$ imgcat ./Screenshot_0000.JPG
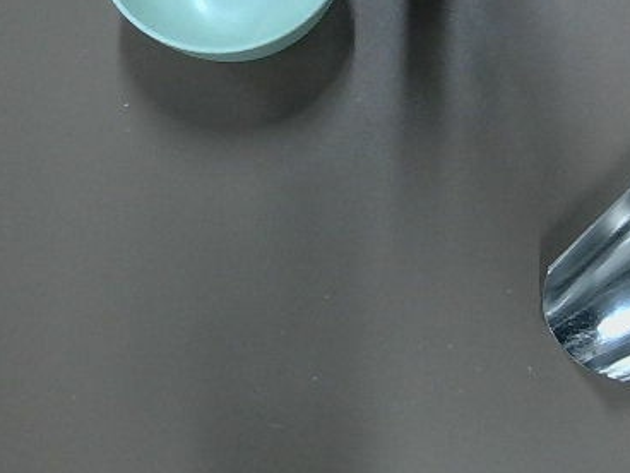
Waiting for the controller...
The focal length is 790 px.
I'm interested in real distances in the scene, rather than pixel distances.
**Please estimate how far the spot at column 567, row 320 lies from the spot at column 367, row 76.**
175 mm

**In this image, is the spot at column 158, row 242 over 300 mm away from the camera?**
yep

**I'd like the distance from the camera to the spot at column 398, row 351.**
421 mm

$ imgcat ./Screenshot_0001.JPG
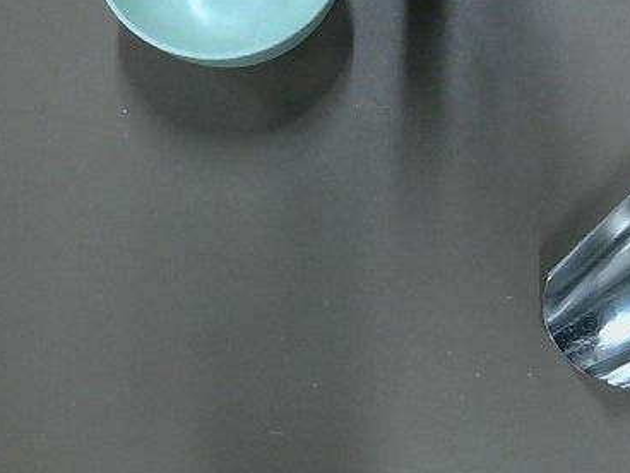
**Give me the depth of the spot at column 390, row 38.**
449 mm

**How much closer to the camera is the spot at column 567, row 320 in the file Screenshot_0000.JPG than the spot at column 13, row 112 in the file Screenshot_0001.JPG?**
71 mm

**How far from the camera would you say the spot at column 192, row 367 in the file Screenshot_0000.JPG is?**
435 mm

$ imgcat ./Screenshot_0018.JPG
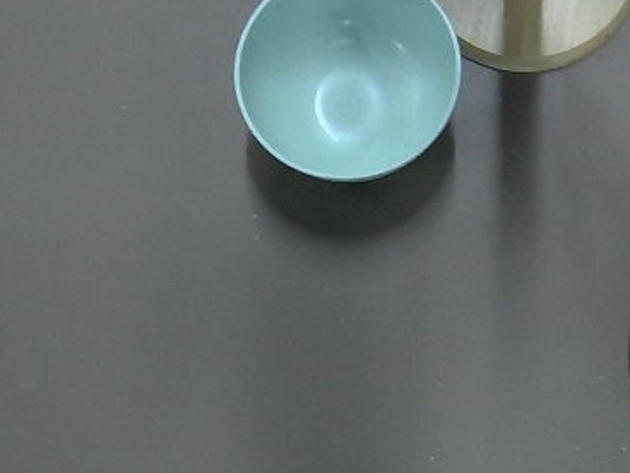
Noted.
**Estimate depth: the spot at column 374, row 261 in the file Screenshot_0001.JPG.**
430 mm

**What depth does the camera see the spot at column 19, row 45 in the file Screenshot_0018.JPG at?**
569 mm

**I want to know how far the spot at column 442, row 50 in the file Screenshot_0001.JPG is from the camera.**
444 mm

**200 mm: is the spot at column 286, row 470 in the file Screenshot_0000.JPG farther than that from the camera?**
yep

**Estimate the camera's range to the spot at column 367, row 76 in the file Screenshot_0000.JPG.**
449 mm

